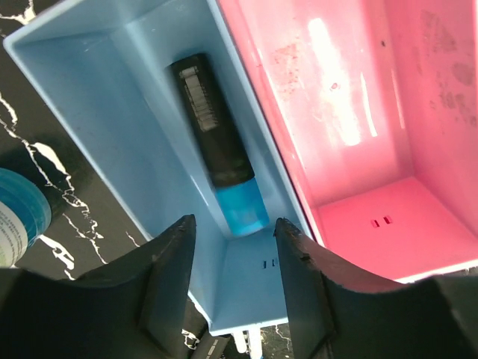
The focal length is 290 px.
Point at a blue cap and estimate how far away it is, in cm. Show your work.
Position in the image: (241, 202)
Endpoints: (235, 186), (251, 233)
Apparent size = sqrt((251 - 235)^2 + (233 - 186)^2) = 50 px
Physical size: about 3.1 cm
Depth = focal length * physical size / apparent size = 290 * 3.1 / 50 = 18.0 cm
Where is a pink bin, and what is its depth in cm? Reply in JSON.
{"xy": [364, 82], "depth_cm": 16.5}
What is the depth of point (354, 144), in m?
0.184
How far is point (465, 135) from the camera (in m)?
0.117
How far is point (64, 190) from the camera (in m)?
0.211
